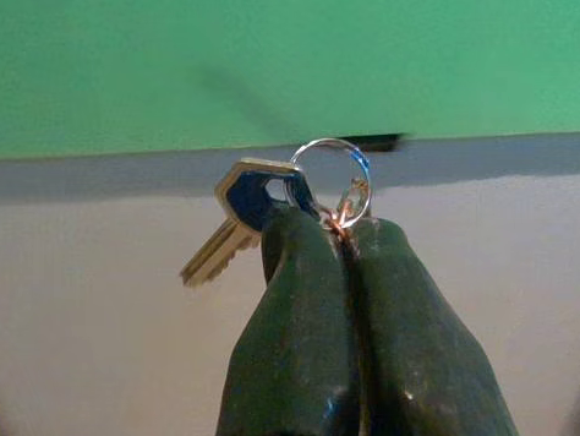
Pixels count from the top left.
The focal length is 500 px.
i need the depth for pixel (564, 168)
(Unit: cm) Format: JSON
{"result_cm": 47.1}
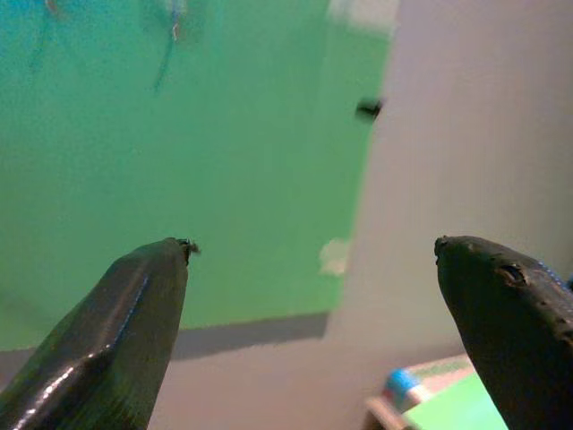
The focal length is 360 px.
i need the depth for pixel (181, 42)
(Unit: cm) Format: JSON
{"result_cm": 23.7}
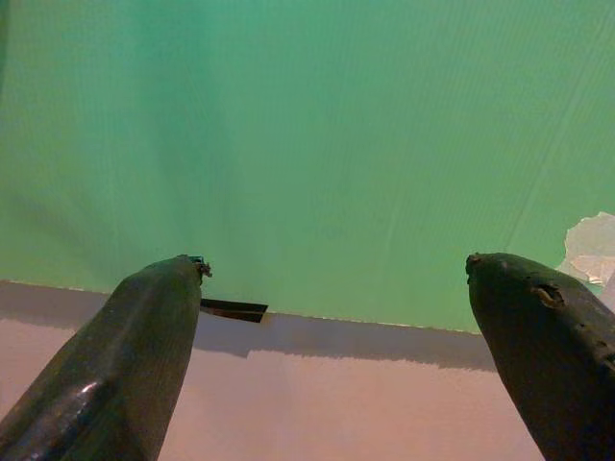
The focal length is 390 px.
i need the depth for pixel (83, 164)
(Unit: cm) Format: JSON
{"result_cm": 21.8}
